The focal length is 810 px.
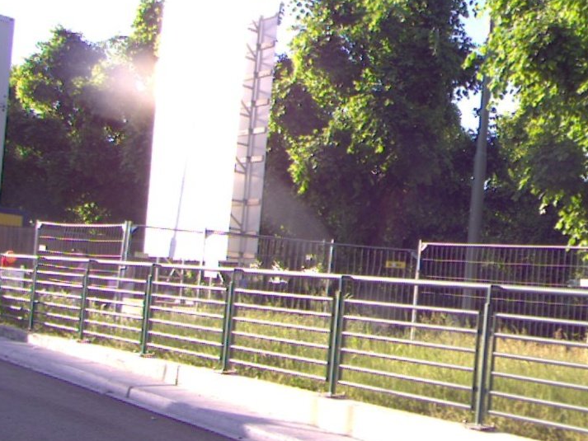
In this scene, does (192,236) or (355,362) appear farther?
(192,236)

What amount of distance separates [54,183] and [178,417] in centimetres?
2326

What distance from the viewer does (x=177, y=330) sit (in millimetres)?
12462

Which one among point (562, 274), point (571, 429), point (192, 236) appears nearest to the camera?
point (571, 429)

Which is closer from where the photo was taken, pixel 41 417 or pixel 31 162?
pixel 41 417

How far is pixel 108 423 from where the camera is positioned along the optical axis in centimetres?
836

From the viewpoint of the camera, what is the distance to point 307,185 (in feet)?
58.6

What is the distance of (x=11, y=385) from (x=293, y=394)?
3725 mm

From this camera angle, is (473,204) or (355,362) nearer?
(355,362)

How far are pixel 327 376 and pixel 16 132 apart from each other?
2820 cm

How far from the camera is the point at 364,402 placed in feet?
28.1

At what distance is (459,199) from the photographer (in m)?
20.3

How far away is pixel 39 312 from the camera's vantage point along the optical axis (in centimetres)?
1515

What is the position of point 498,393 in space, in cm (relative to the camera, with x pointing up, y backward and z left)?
(-154, -730, -188)

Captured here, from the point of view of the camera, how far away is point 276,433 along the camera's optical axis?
25.8 feet

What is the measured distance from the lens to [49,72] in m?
36.5

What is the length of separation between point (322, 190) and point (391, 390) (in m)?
10.2

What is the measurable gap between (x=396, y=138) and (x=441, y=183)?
2438 millimetres

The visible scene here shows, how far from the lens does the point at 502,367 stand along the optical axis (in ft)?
25.1

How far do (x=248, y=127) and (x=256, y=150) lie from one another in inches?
19.3

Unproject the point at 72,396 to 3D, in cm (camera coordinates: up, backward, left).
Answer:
(-197, -993, 248)

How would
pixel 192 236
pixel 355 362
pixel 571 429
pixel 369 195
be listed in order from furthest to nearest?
pixel 369 195 → pixel 192 236 → pixel 355 362 → pixel 571 429

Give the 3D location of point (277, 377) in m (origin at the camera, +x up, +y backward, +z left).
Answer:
(-1.85, -10.10, 0.19)
